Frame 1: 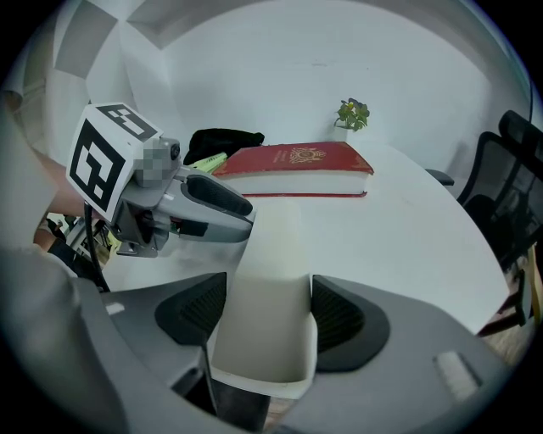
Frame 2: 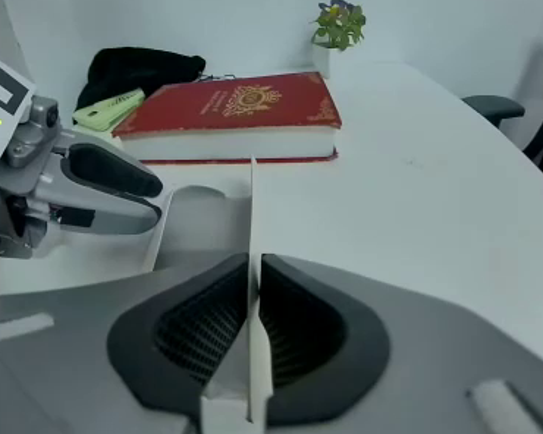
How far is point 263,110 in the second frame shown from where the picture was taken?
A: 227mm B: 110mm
A
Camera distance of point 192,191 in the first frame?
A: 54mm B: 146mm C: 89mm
B
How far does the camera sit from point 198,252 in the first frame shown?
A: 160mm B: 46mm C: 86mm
A
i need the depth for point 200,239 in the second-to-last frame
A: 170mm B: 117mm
B
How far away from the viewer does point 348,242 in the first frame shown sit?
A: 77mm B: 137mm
B
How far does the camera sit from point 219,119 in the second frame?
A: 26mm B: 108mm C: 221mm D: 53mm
C
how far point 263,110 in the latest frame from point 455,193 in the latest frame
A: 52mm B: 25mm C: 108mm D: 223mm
D
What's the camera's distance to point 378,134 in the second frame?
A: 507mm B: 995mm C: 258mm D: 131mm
C
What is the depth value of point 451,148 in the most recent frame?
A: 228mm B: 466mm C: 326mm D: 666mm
A
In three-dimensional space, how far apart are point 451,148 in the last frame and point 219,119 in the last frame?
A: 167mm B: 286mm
B
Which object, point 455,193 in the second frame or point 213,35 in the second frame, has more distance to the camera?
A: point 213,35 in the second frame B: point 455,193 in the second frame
A
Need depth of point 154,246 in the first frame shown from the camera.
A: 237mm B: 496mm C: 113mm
C
